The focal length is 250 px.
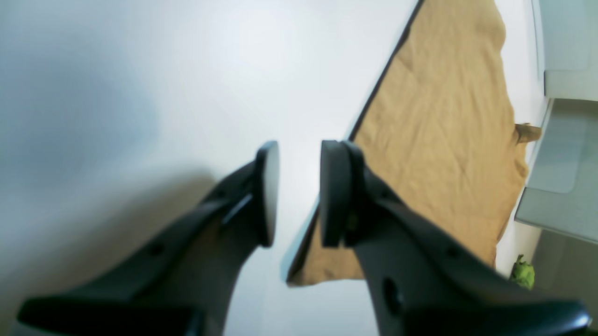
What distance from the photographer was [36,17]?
0.294 ft

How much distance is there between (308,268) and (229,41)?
0.161 meters

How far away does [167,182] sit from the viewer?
127 mm

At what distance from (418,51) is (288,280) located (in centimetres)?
22.9

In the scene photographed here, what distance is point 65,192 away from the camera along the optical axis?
105mm

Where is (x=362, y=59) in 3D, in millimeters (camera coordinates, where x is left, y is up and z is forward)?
(-44, 85, 193)

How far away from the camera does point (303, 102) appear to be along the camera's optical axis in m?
0.167

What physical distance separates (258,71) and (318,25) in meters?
0.055

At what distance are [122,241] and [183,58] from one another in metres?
0.091

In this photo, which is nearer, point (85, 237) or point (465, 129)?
point (85, 237)

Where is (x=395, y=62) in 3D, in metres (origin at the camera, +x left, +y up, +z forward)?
(-0.078, 0.093, 0.217)

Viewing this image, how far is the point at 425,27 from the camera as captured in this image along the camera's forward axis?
234 millimetres

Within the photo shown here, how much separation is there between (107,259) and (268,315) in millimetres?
111

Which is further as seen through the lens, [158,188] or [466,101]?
[466,101]

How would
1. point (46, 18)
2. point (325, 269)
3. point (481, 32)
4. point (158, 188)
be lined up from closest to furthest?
point (46, 18)
point (158, 188)
point (325, 269)
point (481, 32)

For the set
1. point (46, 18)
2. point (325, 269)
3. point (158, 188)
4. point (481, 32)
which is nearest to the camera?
point (46, 18)

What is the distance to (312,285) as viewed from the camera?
200 mm

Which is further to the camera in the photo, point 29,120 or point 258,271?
point 258,271

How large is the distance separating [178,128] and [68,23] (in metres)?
0.054

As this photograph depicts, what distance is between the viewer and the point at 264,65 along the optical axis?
5.74 inches

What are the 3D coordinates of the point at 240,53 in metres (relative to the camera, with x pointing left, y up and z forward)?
(0.034, 0.063, 0.136)

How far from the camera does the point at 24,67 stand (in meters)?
0.090

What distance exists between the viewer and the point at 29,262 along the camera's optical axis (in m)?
0.102
